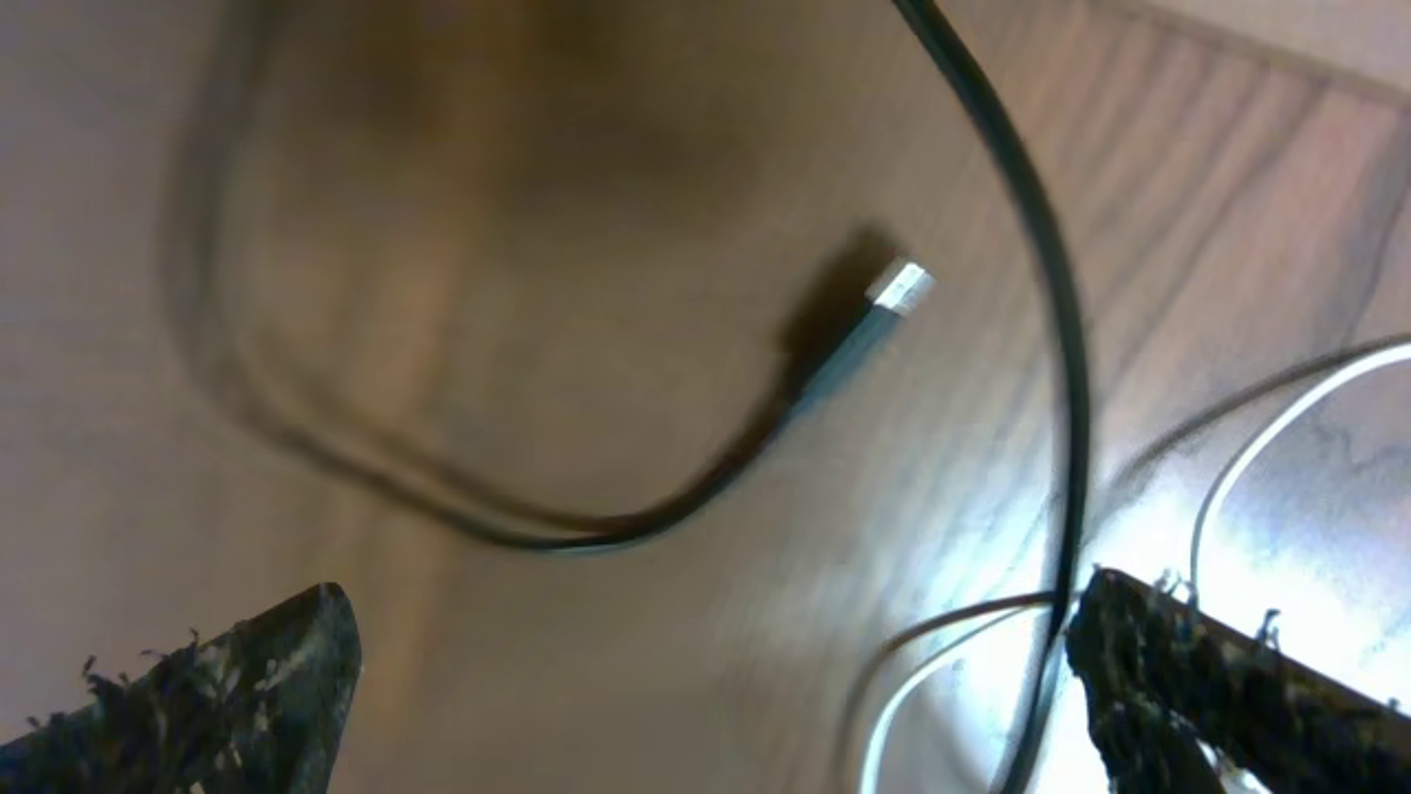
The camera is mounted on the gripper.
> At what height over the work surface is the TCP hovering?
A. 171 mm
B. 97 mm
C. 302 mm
B
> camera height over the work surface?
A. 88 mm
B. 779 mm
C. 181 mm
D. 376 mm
C
